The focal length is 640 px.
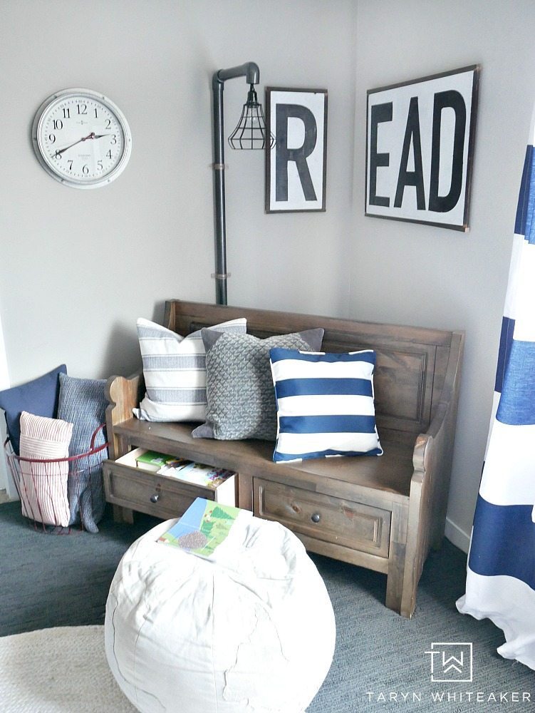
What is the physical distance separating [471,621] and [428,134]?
173 cm

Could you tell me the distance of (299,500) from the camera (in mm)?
2195

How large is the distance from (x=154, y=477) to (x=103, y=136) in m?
1.39

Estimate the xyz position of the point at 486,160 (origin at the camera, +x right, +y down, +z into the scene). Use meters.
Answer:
(0.75, -0.67, 2.19)

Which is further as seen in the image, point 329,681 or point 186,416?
point 186,416

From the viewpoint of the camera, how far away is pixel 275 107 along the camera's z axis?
280cm

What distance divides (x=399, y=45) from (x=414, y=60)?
133 mm

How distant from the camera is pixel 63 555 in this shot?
2.45 meters

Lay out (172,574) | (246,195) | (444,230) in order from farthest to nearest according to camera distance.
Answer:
(246,195) → (444,230) → (172,574)

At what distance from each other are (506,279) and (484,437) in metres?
0.59

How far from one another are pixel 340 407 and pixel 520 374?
639 mm

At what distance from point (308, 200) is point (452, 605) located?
1.81 metres

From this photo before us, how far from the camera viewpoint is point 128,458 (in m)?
2.50

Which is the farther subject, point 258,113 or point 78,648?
point 258,113

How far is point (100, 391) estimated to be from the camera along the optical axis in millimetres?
2674

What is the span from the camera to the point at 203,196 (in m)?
2.84

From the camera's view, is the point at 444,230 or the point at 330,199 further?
the point at 330,199

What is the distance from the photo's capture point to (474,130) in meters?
2.20

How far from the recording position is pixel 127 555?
1.81 meters

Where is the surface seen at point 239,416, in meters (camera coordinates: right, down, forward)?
(-0.11, 0.22, 2.37)

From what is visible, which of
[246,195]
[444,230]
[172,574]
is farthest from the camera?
[246,195]

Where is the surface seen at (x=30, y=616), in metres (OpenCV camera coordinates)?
(-0.79, 0.87, 2.12)

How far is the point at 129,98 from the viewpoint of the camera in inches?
103
